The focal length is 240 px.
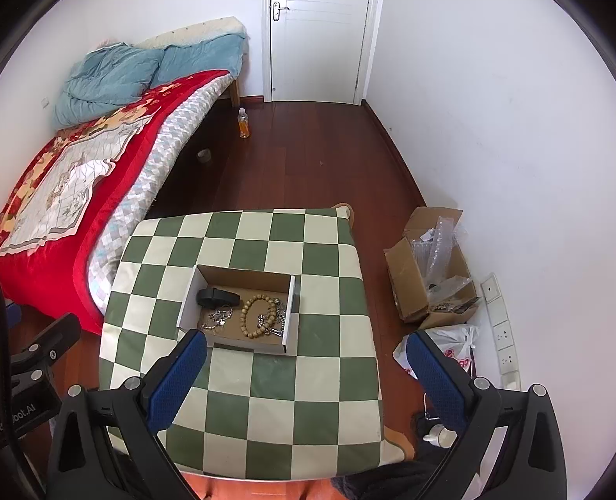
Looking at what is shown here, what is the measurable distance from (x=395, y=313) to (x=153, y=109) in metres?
1.577

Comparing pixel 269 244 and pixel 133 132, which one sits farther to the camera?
pixel 133 132

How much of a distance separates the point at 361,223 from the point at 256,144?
3.142 ft

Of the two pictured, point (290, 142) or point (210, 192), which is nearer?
point (210, 192)

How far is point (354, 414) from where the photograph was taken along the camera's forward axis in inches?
13.37

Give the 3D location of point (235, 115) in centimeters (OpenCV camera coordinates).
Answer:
(-65.1, -122.7, 186.2)

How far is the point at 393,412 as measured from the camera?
0.696 meters

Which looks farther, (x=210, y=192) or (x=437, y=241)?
(x=210, y=192)

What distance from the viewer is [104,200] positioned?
0.536 metres

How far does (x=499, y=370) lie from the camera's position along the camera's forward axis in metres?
0.565

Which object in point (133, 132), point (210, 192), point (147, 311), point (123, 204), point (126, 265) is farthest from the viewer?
point (210, 192)

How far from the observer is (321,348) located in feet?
1.339

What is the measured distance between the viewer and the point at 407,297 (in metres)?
0.814

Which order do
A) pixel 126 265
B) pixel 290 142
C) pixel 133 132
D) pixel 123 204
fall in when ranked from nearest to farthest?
pixel 126 265 < pixel 123 204 < pixel 133 132 < pixel 290 142

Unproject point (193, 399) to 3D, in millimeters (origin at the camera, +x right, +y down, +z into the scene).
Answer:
(-204, 264, 333)

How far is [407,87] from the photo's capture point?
3.928ft

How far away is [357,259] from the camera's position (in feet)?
1.706

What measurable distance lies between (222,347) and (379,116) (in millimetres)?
2027

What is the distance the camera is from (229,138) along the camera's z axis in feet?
5.281

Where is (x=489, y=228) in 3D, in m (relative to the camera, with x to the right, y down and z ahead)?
(0.676, -0.092, 0.713)

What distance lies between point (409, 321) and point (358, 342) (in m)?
0.532

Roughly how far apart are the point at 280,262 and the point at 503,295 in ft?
2.486

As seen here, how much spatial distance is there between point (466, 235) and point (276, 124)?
160.2 centimetres
